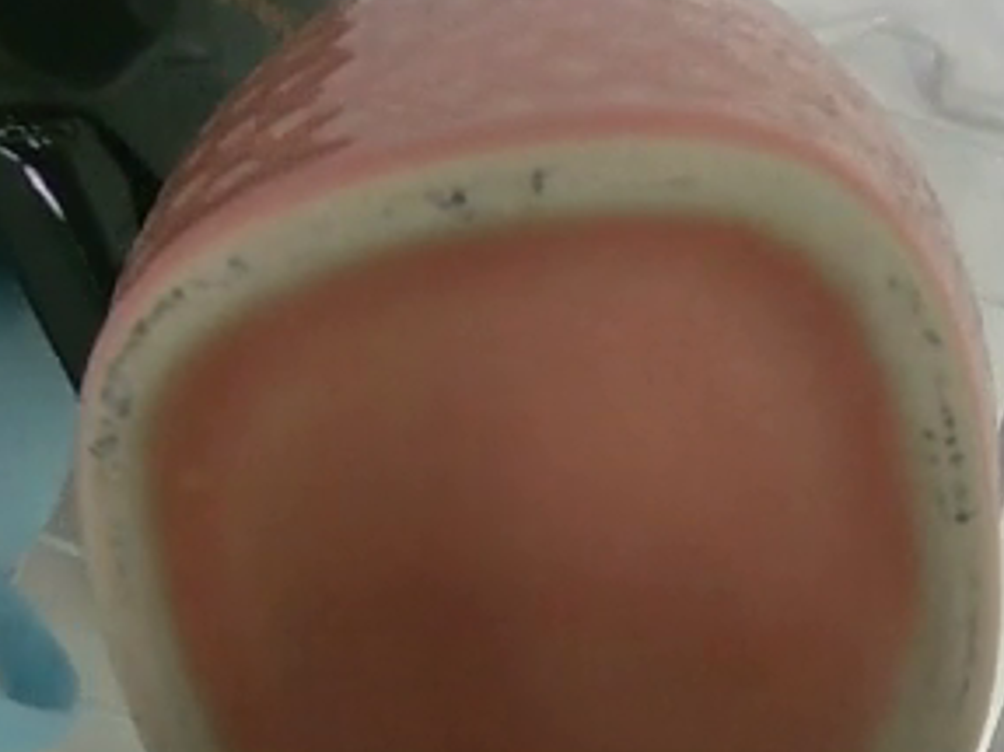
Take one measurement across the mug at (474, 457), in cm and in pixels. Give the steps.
Physical size: about 4.8 cm
Edges: (80, 486), (991, 421)
Apparent size = sqrt((991 - 80)^2 + (486 - 421)^2) = 913 px
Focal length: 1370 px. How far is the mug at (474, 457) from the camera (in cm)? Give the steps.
Depth = focal length * physical size / apparent size = 1370 * 4.8 / 913 = 7.2 cm
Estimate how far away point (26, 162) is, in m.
0.18
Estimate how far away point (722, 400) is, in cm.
6.9
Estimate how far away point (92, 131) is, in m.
0.18
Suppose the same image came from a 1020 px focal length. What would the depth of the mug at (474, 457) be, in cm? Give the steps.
Depth = focal length * physical size / apparent size = 1020 * 4.8 / 913 = 5.4 cm
